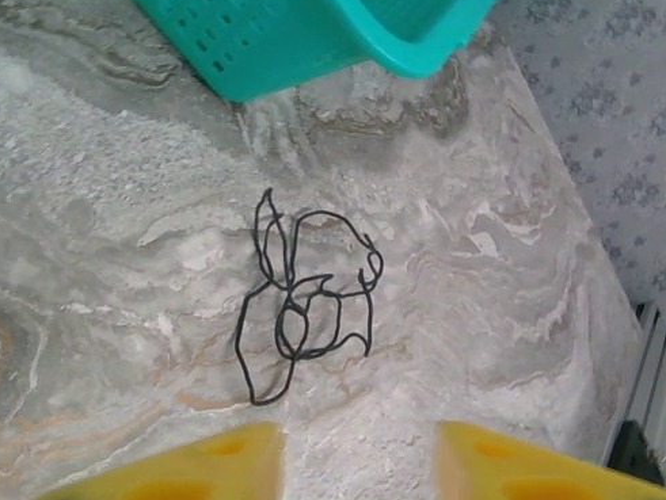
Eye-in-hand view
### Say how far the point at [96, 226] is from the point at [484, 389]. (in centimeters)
25.0 cm

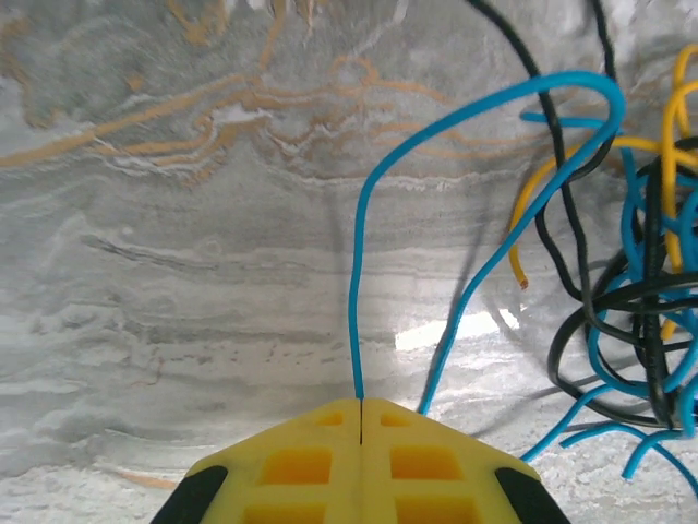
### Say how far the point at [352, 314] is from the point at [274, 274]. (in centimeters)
2.0 cm

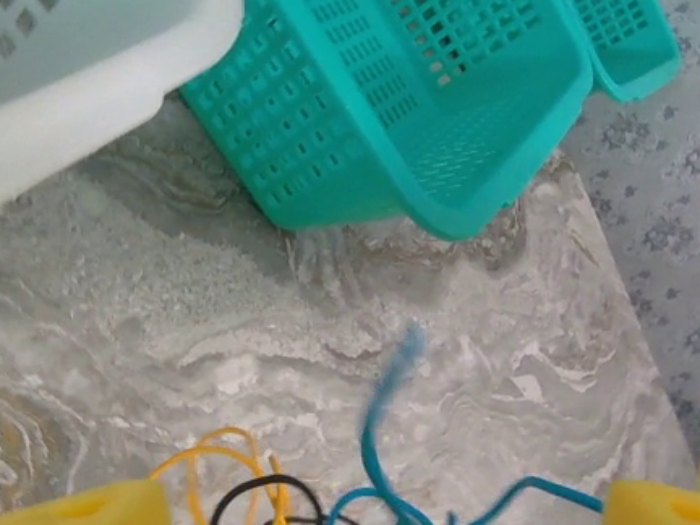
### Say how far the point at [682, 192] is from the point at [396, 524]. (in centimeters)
48.6 cm

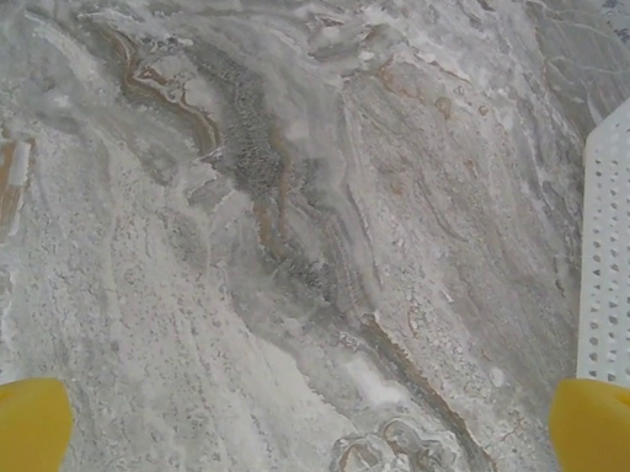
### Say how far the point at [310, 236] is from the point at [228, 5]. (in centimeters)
13.4 cm

